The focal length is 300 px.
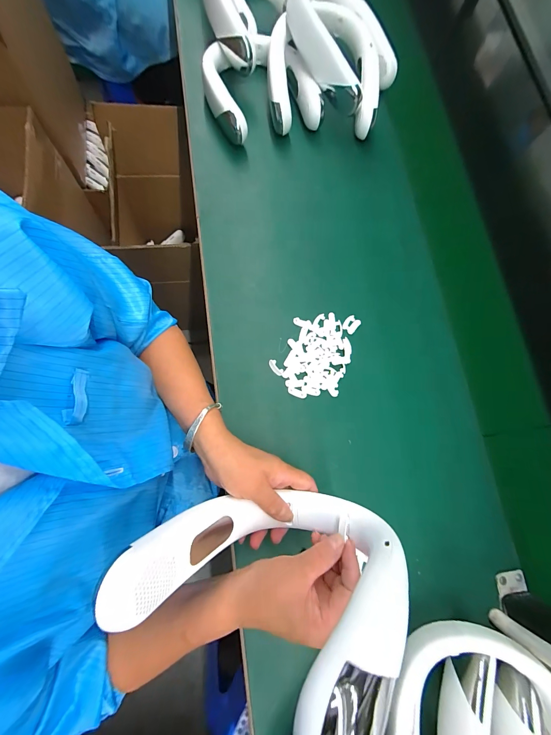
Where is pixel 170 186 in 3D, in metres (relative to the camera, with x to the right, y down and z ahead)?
(-0.336, -0.577, 0.955)

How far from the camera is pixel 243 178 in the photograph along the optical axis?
0.524 metres

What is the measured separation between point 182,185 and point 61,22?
0.568 metres

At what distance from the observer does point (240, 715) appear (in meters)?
0.587

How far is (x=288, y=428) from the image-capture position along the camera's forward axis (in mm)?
418

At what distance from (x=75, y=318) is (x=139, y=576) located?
0.190m

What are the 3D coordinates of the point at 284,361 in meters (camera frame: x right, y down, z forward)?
(0.013, -0.009, 0.444)

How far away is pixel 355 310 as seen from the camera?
18.91 inches

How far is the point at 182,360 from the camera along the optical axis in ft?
1.261

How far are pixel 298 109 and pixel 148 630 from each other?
31.61 inches

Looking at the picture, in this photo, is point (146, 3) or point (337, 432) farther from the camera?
point (146, 3)

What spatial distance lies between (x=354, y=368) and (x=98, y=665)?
17.44 inches

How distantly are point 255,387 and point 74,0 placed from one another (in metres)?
1.201

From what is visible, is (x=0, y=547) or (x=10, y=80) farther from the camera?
(x=10, y=80)

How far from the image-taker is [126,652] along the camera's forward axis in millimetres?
293

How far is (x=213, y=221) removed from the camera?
1.597 feet

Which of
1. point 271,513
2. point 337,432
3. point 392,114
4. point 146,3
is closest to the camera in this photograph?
point 271,513

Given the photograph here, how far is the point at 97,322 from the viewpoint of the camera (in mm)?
274

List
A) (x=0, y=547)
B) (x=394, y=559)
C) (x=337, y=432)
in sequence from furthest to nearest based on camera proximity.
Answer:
1. (x=337, y=432)
2. (x=394, y=559)
3. (x=0, y=547)

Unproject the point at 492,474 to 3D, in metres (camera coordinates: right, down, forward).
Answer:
(0.332, 0.164, 0.458)

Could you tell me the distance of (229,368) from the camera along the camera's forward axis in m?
0.433

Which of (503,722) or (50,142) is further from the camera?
(50,142)

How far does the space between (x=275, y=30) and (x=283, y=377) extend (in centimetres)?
58.0
